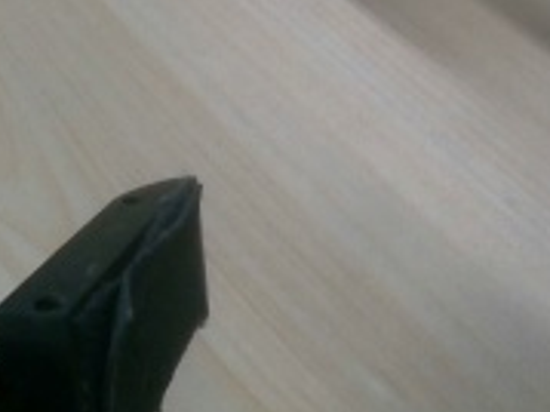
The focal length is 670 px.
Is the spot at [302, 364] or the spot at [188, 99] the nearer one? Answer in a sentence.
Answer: The nearer to the camera, of the spot at [302, 364] and the spot at [188, 99], is the spot at [302, 364].
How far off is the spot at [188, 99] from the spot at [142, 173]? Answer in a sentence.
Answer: The actual distance between the spot at [142, 173] and the spot at [188, 99] is close to 22mm.
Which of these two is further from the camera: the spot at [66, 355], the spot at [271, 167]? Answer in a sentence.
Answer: Of the spot at [66, 355] and the spot at [271, 167], the one sitting further away is the spot at [271, 167].
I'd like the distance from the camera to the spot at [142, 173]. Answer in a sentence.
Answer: The spot at [142, 173] sits 168mm from the camera.
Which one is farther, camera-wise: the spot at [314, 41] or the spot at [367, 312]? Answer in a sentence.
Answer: In terms of distance to the camera, between the spot at [314, 41] and the spot at [367, 312] the larger belongs to the spot at [314, 41].
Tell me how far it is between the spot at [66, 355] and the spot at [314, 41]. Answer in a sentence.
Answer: The estimated distance from the spot at [314, 41] to the spot at [66, 355] is 122mm.
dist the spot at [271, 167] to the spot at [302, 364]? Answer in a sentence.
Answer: In the real scene, the spot at [271, 167] and the spot at [302, 364] are separated by 46mm, point to point.
